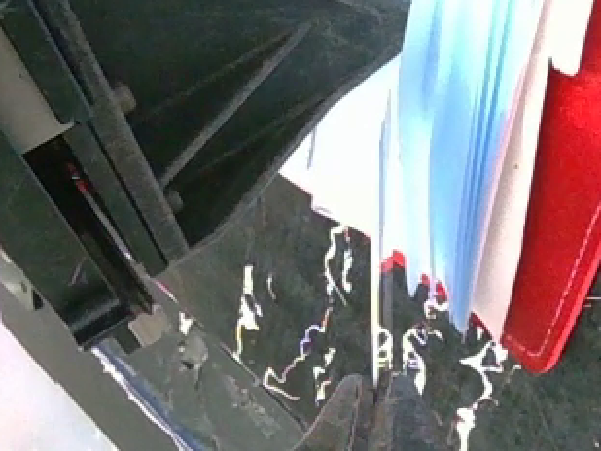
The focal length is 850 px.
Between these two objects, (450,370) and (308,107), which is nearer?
(308,107)

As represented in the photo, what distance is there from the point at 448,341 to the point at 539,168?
65 mm

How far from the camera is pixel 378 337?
9.94 inches

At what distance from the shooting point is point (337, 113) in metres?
0.23

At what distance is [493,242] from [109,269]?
0.286 ft

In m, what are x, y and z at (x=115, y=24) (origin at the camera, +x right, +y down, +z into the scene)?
(-0.030, -0.033, 0.148)

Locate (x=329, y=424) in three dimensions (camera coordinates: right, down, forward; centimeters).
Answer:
(0.4, 2.7, 11.5)

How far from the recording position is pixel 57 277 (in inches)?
5.75

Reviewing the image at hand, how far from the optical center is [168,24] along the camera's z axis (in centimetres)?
15.5

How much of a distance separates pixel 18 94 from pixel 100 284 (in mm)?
39

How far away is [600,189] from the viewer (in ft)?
0.57

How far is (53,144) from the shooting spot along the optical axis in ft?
0.48

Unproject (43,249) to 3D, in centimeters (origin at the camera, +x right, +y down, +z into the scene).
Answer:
(-4.0, 0.4, 14.1)

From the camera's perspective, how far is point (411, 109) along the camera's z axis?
7.80 inches

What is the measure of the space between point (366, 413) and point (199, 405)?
246mm

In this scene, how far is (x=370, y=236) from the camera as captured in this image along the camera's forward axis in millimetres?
242

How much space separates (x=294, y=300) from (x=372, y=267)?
0.04m

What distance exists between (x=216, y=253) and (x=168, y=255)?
5.45 inches

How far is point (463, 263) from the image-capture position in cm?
19.8

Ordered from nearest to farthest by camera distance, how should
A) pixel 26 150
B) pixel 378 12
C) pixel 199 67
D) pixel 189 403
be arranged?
pixel 26 150, pixel 199 67, pixel 378 12, pixel 189 403

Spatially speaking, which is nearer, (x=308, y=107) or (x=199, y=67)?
(x=199, y=67)

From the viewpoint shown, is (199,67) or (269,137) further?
(269,137)

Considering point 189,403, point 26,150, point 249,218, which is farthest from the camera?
point 189,403
